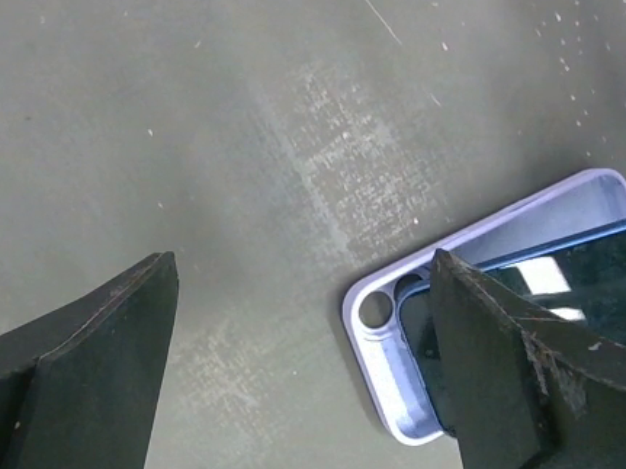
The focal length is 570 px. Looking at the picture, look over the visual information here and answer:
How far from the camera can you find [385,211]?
245mm

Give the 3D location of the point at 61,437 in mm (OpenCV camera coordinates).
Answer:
(-36, 29, 83)

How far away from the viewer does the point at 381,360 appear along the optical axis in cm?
24.6

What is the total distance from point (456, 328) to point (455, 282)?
0.033 feet

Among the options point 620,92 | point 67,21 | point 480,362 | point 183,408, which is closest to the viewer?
point 480,362

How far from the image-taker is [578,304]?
211 mm

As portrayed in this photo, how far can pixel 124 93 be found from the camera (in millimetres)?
208

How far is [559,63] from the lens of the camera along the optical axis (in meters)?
0.267

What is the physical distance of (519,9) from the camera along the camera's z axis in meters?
0.258

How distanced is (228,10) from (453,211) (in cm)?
12.9

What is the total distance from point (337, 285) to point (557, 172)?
12.2 cm

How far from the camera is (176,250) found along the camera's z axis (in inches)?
8.64

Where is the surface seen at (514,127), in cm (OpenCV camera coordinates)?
(9.4, -5.0, 26.2)

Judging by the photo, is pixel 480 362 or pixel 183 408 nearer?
pixel 480 362

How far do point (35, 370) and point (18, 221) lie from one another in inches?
5.75

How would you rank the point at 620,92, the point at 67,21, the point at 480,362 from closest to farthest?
the point at 480,362 < the point at 67,21 < the point at 620,92

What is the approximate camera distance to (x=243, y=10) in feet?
0.720

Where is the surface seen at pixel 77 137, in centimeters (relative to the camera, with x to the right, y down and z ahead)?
(-8.7, -3.6, 20.5)

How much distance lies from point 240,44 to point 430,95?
8.6 cm

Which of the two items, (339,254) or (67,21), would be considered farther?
(339,254)

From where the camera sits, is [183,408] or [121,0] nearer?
[121,0]

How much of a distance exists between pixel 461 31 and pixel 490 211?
83 millimetres

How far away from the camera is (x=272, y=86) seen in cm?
22.6
